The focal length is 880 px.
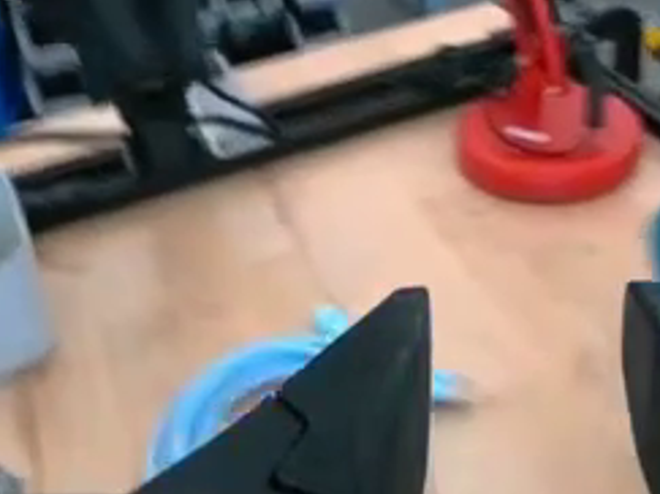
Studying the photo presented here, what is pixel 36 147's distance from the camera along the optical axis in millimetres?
808

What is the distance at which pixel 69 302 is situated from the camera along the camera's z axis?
0.635 m

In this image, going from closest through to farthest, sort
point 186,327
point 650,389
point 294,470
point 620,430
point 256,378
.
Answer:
point 294,470, point 650,389, point 620,430, point 256,378, point 186,327

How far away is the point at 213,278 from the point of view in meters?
0.632

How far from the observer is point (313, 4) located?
2391mm

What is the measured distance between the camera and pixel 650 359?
91mm

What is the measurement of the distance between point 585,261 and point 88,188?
1.266 feet

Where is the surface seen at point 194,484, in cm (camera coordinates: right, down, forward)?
(-0.9, 1.6, 6.3)

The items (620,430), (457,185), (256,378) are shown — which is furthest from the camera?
(457,185)

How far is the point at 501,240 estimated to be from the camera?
617 millimetres

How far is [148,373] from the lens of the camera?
56.9cm

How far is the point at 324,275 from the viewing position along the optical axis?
615mm

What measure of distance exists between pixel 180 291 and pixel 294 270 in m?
0.079

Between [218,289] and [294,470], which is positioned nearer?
[294,470]

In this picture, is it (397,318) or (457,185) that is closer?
(397,318)

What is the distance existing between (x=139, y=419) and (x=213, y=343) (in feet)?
0.218

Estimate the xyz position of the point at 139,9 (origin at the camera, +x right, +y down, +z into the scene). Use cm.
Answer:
(-6.3, -8.0, 29.7)

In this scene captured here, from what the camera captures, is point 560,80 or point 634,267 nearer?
point 634,267

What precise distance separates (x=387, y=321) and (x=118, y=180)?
2.138 ft

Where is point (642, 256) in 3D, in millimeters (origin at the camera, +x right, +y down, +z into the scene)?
(212, 7, 577)

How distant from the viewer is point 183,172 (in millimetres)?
720

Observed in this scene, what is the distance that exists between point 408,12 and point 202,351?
2.499 metres

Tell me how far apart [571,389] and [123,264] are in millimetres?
336
